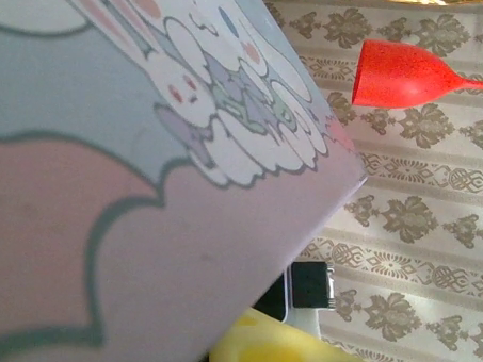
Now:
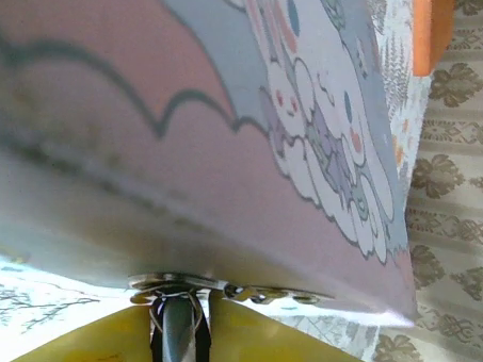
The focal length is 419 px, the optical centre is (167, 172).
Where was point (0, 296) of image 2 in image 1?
out of view
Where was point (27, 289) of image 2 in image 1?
out of view
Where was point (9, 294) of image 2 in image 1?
out of view
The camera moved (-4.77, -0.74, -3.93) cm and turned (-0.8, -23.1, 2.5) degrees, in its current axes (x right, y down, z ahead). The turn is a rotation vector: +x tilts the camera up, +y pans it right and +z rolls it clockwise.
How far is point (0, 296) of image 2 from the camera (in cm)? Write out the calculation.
Match in image 1: out of view, so can't triangulate
Depth ≈ 14.9 cm
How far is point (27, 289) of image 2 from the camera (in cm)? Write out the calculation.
Match in image 1: out of view, so can't triangulate
Depth ≈ 15.7 cm
